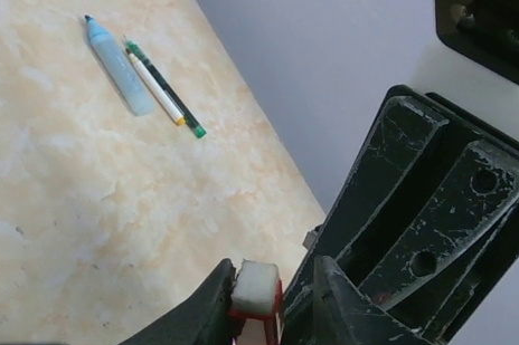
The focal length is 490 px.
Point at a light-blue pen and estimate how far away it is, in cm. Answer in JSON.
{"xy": [103, 42], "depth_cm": 43.2}
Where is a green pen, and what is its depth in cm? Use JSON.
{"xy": [132, 48], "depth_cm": 47.1}
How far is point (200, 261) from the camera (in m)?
0.420
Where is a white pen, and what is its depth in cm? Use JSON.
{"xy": [156, 88], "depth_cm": 47.0}
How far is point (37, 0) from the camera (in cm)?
41.1
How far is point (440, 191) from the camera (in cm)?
16.1
